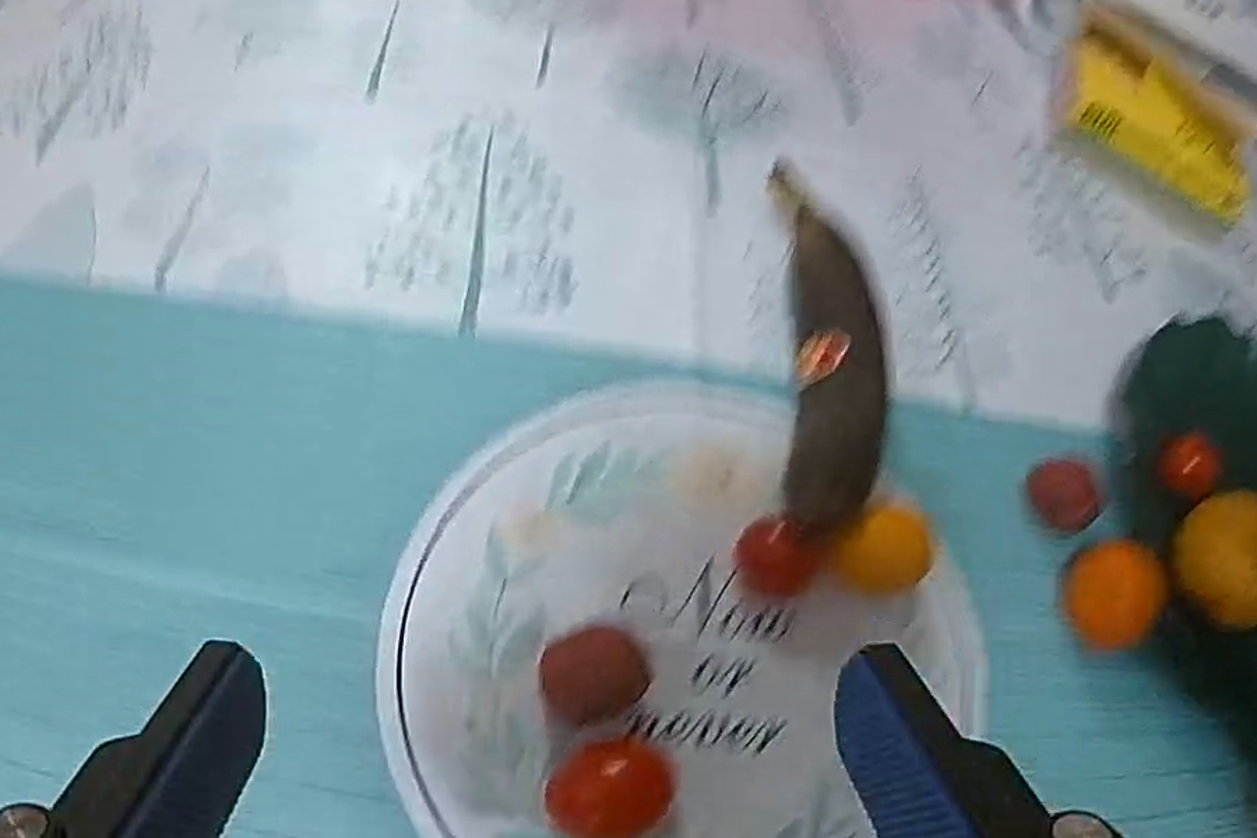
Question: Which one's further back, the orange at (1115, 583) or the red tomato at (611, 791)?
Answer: The orange.

